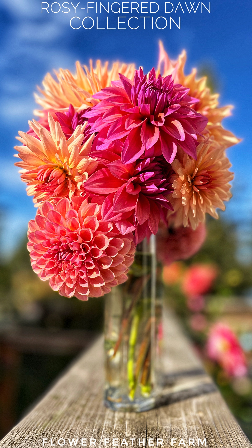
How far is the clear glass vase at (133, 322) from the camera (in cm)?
64.6
